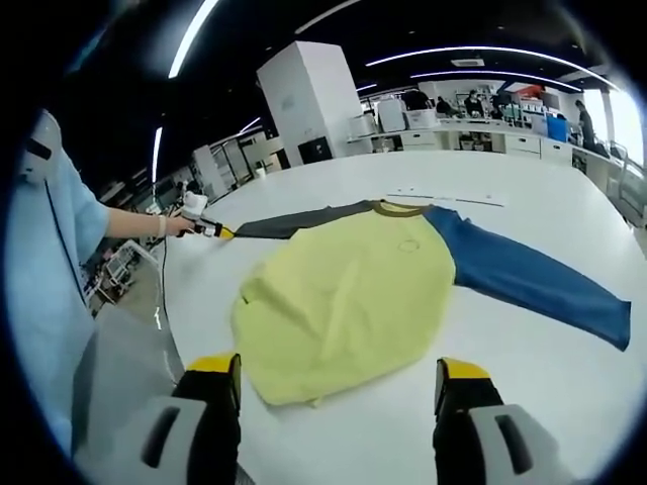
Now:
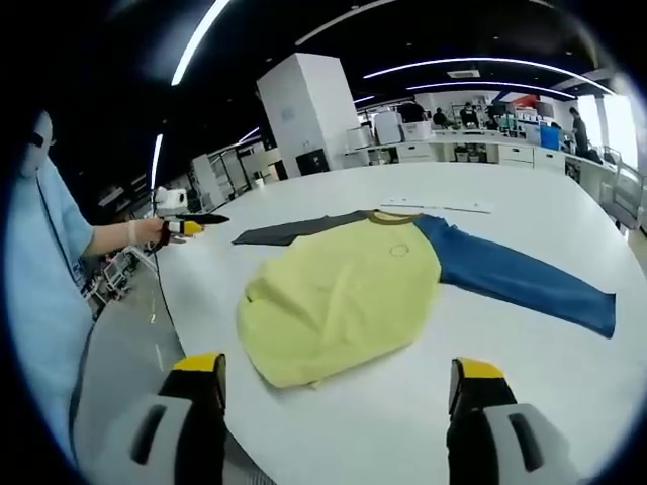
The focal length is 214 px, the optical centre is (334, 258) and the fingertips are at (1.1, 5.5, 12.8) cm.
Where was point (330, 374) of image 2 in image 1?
[332, 392]
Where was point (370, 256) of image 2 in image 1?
[376, 252]
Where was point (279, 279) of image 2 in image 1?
[278, 277]
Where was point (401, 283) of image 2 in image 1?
[412, 285]
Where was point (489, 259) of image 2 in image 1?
[505, 258]
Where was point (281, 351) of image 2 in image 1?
[278, 362]
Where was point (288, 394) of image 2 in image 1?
[286, 413]
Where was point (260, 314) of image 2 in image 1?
[256, 318]
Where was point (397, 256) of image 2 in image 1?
[406, 252]
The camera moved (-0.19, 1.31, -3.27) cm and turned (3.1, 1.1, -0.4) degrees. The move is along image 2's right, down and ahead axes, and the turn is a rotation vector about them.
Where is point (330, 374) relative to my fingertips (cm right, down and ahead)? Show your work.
In image 1: (332, 392)
Lens distortion: too large to triangulate
Depth ≈ 19.8 cm
Right of the camera ≈ -0.4 cm
Down from the camera ≈ 12.0 cm
Offset = (right, down, depth) − fingertips = (-0.4, 12.0, 19.8) − (1.1, 5.5, 12.8) = (-1.5, 6.5, 7.0) cm
Between the fingers? no
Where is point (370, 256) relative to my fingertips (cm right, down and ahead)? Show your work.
In image 1: (376, 252)
Lens distortion: small
Corrected for the turn = (376, 252) rotated by (-3.1, -1.1, 0.4) degrees = (372, 264)
Parallax in y = 264 − 256 = 8 px, too small to triangulate
Depth ≈ 36.3 cm
Right of the camera = (x − centre x) × depth ÷ focal length = (370 − 334) × 36.3 ÷ 214 = 6.1 cm
Down from the camera = (y − centre y) × depth ÷ focal length = (256 − 258) × 36.3 ÷ 214 = -0.3 cm
Offset = (right, down, depth) − fingertips = (6.1, -0.3, 36.3) − (1.1, 5.5, 12.8) = (5.0, -5.8, 23.5) cm
Between the fingers? no
